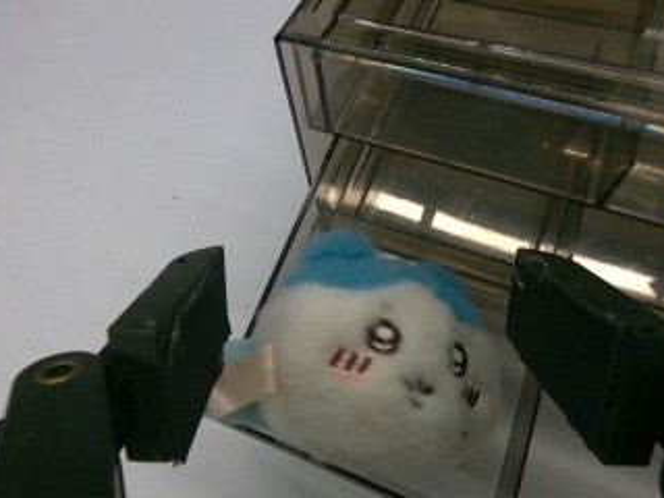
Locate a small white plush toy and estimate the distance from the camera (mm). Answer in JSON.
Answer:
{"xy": [378, 368], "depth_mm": 78}

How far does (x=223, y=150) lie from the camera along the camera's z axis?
22.3 cm

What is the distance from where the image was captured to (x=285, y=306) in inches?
3.66

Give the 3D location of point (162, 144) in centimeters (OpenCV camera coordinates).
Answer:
(-8.6, -5.4, 22.9)

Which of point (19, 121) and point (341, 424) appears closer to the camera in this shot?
point (341, 424)

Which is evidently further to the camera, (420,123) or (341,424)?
(420,123)

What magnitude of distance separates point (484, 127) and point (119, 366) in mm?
87

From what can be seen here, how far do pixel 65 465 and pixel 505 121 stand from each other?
0.097 metres

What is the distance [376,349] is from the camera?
80mm

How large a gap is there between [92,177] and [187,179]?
5.1 cm

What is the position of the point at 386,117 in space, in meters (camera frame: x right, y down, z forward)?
(0.014, -0.033, 0.112)

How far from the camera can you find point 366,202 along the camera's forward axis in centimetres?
19.4

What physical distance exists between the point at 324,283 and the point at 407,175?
109 millimetres

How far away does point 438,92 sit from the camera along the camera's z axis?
97mm

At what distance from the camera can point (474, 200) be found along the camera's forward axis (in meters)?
0.189

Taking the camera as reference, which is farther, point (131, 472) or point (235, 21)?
point (235, 21)

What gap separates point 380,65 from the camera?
0.318ft

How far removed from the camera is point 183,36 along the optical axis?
0.876 ft
